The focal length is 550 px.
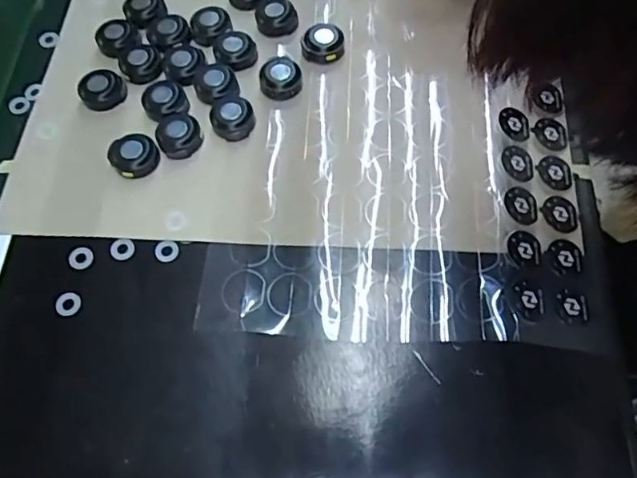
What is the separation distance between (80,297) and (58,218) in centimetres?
5.5

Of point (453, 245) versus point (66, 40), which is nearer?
point (453, 245)

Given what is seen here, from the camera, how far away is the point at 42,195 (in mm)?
360

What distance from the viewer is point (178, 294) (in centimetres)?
33.1

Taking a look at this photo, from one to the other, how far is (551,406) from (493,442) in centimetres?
3.6

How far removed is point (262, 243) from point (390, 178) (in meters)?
0.091

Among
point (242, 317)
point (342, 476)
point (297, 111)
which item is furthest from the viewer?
point (297, 111)

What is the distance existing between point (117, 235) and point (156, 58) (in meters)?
0.137

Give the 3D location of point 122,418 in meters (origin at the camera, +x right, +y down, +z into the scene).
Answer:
(-0.106, 0.097, 0.304)

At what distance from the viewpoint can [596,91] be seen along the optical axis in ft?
1.168

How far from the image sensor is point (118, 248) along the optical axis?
34.5cm

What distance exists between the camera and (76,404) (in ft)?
1.012

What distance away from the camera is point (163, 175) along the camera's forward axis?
0.367 metres

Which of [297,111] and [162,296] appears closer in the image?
[162,296]

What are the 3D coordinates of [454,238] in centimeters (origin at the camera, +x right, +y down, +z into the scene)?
(8.0, 0.0, 32.4)

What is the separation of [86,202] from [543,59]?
30.4 centimetres

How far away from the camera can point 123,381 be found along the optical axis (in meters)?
0.312

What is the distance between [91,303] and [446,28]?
314 millimetres

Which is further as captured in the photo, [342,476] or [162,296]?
[162,296]

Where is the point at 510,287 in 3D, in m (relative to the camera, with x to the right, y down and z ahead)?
(0.105, 0.026, 0.300)

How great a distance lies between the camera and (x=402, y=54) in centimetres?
40.6

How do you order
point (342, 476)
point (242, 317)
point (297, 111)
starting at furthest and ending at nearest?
point (297, 111) → point (242, 317) → point (342, 476)

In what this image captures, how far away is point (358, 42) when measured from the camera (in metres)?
0.407
